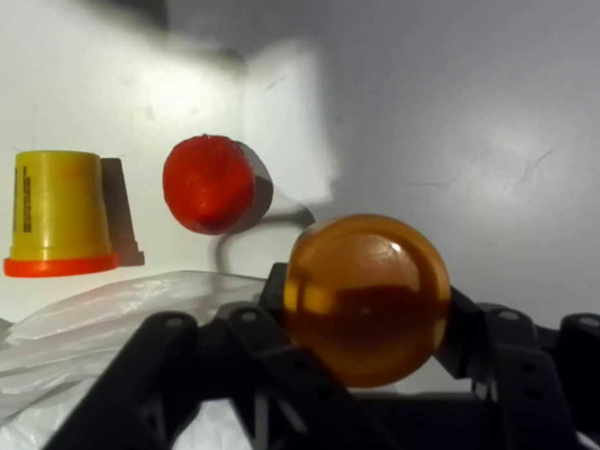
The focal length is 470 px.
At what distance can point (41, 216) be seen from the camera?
0.198m

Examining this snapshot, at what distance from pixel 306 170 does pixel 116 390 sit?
0.165 metres

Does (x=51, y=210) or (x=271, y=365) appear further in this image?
(x=51, y=210)

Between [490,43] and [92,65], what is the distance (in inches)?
7.63

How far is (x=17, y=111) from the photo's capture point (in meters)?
0.233

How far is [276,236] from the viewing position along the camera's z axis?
0.247m

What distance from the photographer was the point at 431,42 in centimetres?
22.9

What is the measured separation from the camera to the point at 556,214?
24.6cm

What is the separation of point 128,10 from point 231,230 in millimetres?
120

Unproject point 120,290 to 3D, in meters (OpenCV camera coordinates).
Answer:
(-0.092, 0.033, 0.233)

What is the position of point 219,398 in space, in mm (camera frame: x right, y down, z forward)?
(-20, 44, 117)

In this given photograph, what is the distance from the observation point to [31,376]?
8.03 inches

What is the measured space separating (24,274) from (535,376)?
0.631 ft

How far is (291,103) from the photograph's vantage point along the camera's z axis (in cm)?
23.4

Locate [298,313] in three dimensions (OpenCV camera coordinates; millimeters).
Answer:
(-1, 26, 137)

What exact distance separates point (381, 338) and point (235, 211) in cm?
9.3

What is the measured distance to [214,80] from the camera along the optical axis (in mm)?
231

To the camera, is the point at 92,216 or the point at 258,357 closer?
the point at 258,357

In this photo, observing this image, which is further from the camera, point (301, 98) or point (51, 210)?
point (301, 98)

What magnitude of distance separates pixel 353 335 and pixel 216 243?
127 mm

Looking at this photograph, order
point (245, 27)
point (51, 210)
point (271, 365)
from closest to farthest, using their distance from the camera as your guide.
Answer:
point (271, 365)
point (51, 210)
point (245, 27)

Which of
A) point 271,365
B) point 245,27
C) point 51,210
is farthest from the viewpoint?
point 245,27

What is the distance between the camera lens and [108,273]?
249 mm
